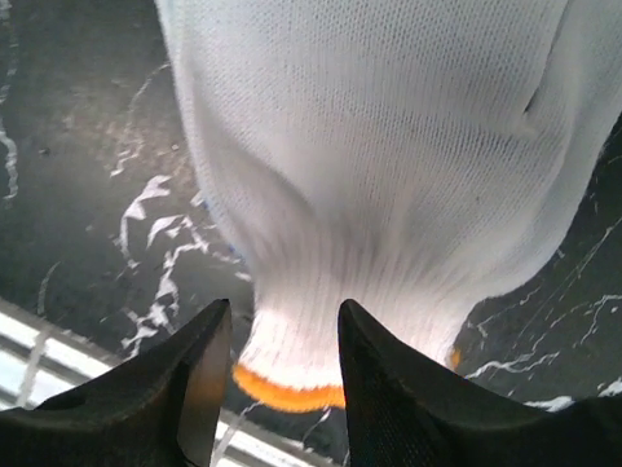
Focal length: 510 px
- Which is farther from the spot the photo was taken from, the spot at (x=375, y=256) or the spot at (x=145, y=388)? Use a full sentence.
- When the spot at (x=375, y=256) and the spot at (x=145, y=388) are compared by camera distance, the farther is the spot at (x=375, y=256).
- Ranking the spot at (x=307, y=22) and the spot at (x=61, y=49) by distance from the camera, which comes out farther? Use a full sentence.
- When the spot at (x=307, y=22) and the spot at (x=61, y=49) are compared by camera distance, the farther is the spot at (x=61, y=49).
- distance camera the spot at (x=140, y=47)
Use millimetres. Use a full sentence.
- The camera sees the spot at (x=140, y=47) at a depth of 158 millimetres.
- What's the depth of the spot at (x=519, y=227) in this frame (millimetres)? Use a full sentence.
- In this image, the depth of the spot at (x=519, y=227) is roughly 150 millimetres.
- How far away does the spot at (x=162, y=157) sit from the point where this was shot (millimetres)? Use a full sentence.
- The distance from the camera to the spot at (x=162, y=157) is 172 millimetres.
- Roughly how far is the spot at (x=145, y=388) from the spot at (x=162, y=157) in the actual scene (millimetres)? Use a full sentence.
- The spot at (x=162, y=157) lies at a distance from the spot at (x=145, y=388) of about 108 millimetres.
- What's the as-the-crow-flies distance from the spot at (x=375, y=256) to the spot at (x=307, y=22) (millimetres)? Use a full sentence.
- distance from the spot at (x=375, y=256) to the spot at (x=307, y=22) is roughly 71 millimetres
